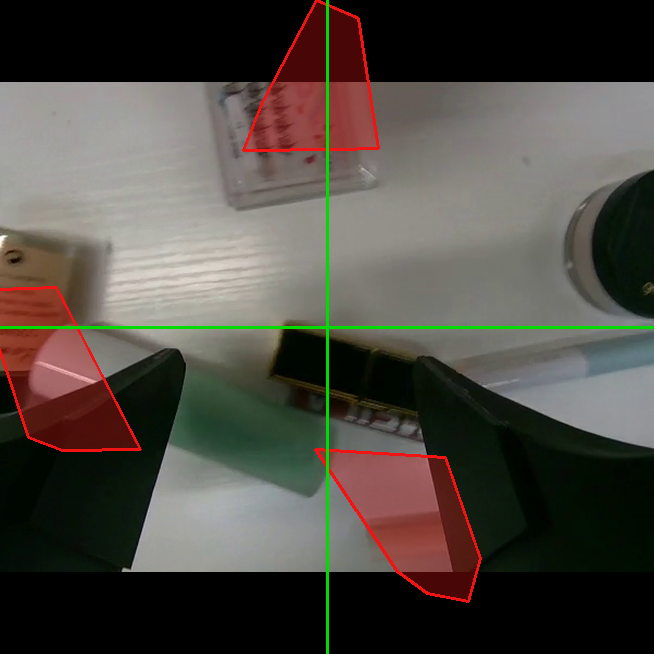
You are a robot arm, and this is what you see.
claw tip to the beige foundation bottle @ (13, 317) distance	101 mm
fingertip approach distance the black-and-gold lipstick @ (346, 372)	7 mm
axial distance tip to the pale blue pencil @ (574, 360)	22 mm
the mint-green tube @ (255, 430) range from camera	162 mm
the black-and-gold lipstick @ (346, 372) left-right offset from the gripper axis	Right 19 mm
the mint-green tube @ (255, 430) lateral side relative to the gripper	Left
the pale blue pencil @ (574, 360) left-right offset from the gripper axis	Right 121 mm
